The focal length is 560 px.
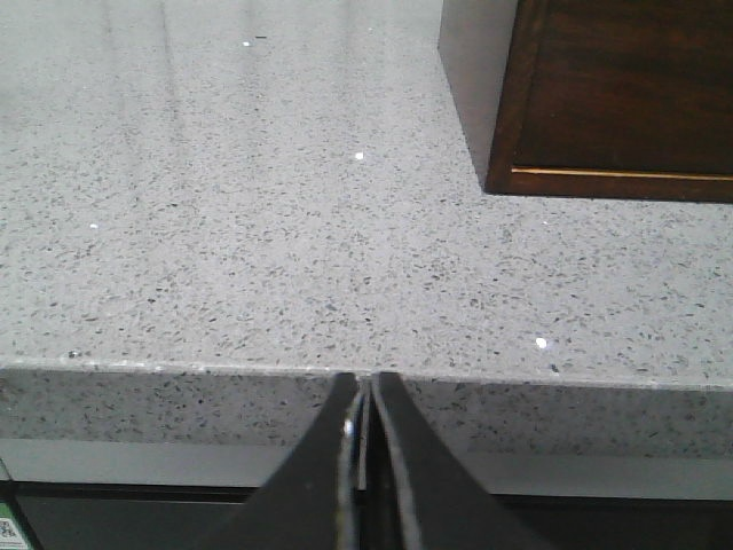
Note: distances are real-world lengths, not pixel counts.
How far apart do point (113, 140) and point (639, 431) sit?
296 millimetres

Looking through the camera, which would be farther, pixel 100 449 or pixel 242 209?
pixel 242 209

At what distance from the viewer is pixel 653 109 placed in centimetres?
25.2

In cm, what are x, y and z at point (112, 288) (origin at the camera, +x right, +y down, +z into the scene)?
(-9.7, 1.4, 21.6)

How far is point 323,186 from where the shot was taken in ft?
0.934

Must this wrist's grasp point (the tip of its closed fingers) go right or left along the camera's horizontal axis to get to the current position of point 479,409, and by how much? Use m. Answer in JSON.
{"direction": "right", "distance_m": 0.038}

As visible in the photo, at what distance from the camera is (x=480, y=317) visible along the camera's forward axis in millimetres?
207

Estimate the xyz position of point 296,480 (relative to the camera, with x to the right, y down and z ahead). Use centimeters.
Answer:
(-0.9, 3.0, 7.4)

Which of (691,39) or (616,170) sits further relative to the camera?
(616,170)

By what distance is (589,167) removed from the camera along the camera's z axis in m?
0.270

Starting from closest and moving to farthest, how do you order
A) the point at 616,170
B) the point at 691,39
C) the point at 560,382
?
1. the point at 560,382
2. the point at 691,39
3. the point at 616,170

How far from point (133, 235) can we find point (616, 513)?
0.225m

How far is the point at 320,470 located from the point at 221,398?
0.402 ft

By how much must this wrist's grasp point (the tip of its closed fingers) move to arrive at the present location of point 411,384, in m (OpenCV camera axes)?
(0.015, 0.010, 0.068)

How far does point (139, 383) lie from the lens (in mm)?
187

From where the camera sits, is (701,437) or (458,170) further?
(458,170)

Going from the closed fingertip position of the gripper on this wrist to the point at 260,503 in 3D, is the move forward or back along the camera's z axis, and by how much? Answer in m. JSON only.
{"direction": "back", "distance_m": 0.047}

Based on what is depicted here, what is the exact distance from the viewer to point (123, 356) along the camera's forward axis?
0.188m

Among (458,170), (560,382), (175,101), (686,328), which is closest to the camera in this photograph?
(560,382)

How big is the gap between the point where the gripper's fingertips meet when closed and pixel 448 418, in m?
0.084

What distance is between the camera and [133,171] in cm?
29.2

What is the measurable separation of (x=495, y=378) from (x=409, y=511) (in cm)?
12.2

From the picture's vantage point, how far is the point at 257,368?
185 millimetres

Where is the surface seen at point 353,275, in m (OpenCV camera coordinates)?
(-0.005, 0.009, 0.225)

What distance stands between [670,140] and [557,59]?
69 millimetres

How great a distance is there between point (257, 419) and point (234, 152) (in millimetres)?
167

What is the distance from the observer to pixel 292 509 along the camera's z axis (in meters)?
0.068
